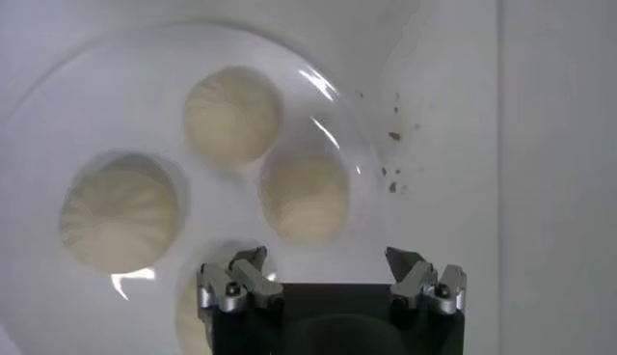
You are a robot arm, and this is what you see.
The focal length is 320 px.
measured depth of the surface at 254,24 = 30.6 cm.
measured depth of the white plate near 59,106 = 23.6 cm.
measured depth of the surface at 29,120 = 22.7 cm.
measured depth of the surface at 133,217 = 22.5 cm.
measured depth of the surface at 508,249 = 38.2 cm.
